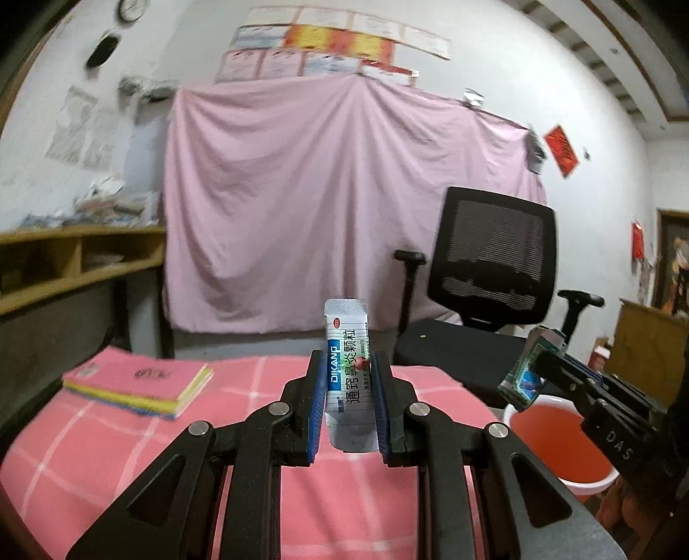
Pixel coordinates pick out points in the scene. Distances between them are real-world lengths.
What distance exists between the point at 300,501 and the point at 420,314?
103.4 centimetres

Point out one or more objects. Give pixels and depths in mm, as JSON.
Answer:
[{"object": "white sachet", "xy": [347, 345], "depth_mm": 127}]

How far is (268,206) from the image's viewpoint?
38.87 inches

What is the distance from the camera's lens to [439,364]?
0.522 metres

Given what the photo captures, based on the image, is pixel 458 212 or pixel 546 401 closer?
pixel 546 401

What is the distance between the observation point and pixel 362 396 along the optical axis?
0.107m

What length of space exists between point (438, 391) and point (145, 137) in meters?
1.476

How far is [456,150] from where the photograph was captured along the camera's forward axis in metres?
1.058

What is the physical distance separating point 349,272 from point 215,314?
595 mm

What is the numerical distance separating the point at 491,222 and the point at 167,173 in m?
1.278

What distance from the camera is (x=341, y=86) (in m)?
0.920

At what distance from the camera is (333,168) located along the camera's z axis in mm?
995

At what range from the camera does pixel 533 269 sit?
2.432 feet

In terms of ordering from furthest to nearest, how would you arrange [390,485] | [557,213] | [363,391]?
[557,213]
[390,485]
[363,391]

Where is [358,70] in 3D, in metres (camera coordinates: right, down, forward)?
(0.056, -1.037, 0.921)

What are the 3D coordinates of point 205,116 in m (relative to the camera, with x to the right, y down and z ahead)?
(-0.610, -0.755, 0.838)

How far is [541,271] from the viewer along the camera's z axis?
72.4 cm

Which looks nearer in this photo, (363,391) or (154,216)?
(363,391)
